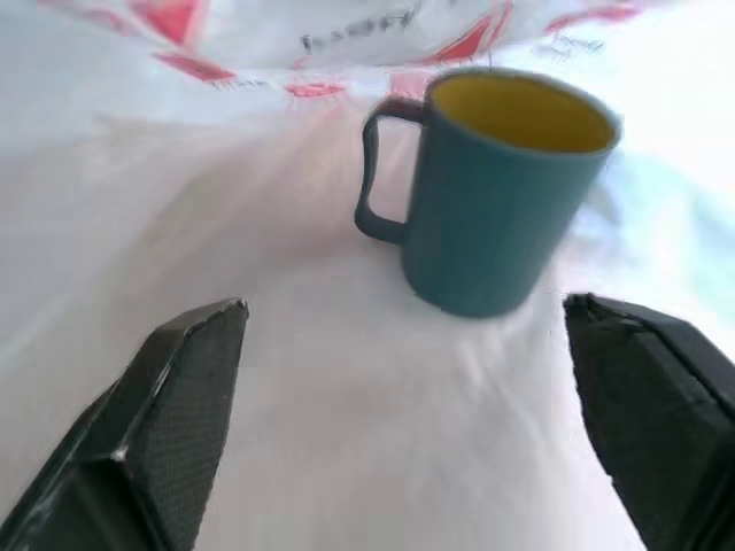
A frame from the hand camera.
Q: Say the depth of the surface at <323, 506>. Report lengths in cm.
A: I'd say 13.4cm.
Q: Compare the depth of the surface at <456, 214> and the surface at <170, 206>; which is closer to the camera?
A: I'd say the surface at <456, 214>.
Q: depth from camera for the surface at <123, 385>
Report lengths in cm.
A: I'd estimate 6.5cm.
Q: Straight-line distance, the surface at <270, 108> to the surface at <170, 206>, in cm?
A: I get 10.5cm.
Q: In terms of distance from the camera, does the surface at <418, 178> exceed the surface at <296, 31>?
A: nope
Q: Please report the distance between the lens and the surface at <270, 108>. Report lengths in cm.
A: Roughly 28.7cm from the viewpoint.
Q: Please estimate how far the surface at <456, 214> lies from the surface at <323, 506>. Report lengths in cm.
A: Looks like 11.1cm.
